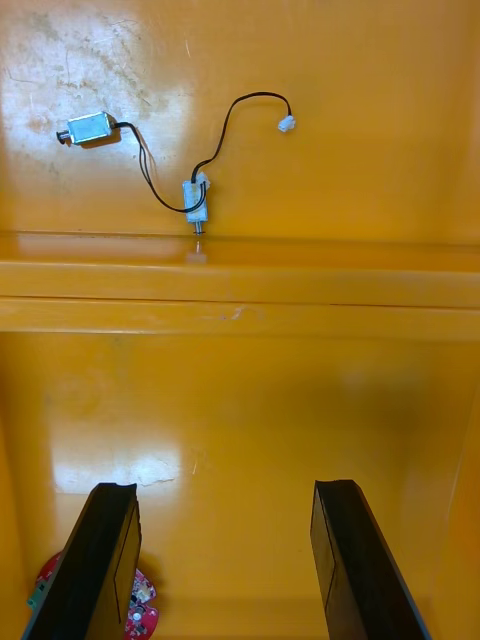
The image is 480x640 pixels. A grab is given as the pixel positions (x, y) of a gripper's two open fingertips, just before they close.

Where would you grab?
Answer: [[80, 95], [93, 165]]

